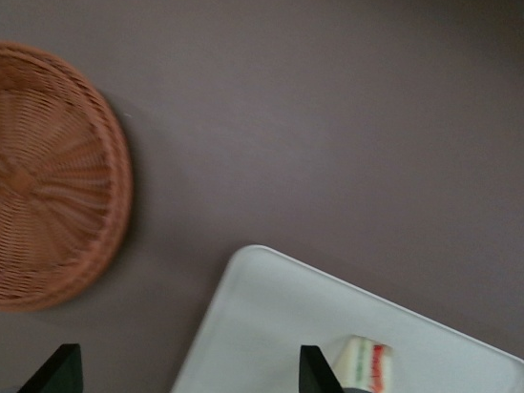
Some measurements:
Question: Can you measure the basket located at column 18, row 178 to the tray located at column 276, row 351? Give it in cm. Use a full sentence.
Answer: From the basket located at column 18, row 178 to the tray located at column 276, row 351 it is 37.6 cm.

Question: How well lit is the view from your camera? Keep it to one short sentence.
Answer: The view is rather dim, with soft shadows and a darker upper right corner.

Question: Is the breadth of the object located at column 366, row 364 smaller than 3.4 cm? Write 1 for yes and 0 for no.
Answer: 0

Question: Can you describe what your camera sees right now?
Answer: I'm looking down at a plain grey-brown surface with part of a round, reddish-brown woven basket on the left and a white tray at the lower right. A small whitish object with red and pale green stripes sits on the tray. Two dark gripper fingers show at the bottom edge, one of them in front of the tray.

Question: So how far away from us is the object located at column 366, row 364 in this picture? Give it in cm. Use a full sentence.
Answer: Measured from the camera, the object located at column 366, row 364 is 43.4 cm away.

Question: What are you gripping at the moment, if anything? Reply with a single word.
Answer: Nothing

